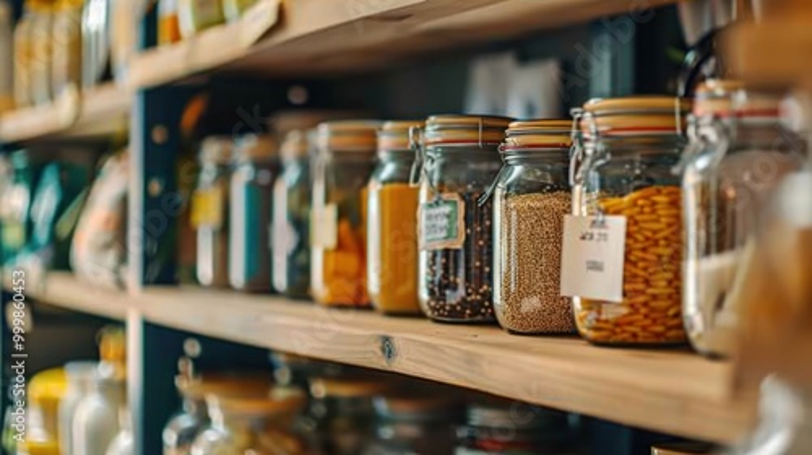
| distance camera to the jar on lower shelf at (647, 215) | 161.8 cm |
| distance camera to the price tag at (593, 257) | 164.0 cm |
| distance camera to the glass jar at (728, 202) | 151.1 cm |
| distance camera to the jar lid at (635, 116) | 164.2 cm |
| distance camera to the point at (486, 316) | 187.4 cm |
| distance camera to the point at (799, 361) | 130.6 cm |
